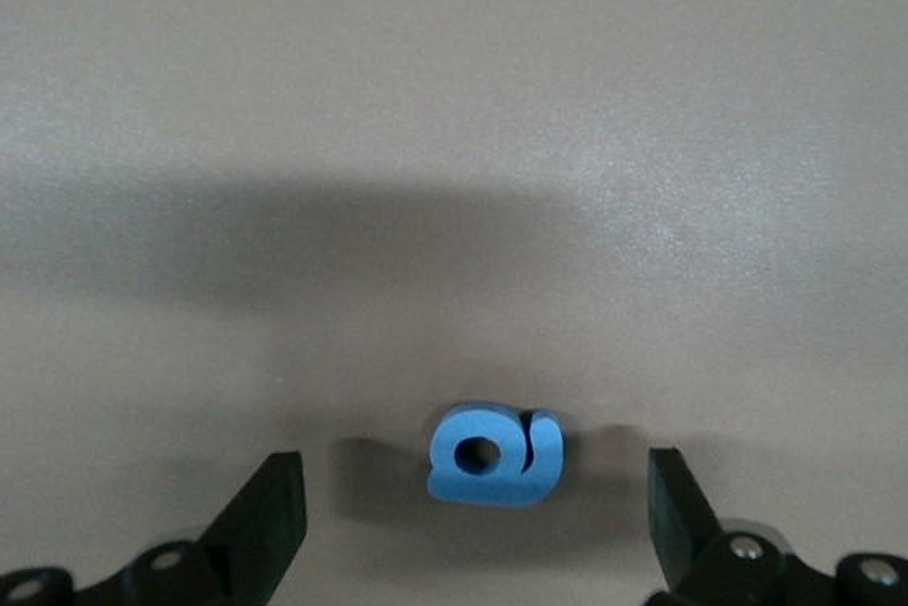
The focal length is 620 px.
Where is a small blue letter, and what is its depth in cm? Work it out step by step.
Position in the image: (519, 476)
Edge pixels: (429, 448), (561, 461)
Size in the image = sqrt((561 - 429)^2 + (461 - 448)^2) = 133 px
Physical size ≈ 3.3 cm
Distance = focal length * physical size / size in the image = 620 * 3.3 / 133 = 15.4 cm
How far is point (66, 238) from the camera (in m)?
0.16
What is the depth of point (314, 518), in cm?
15.9
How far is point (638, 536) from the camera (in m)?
0.16
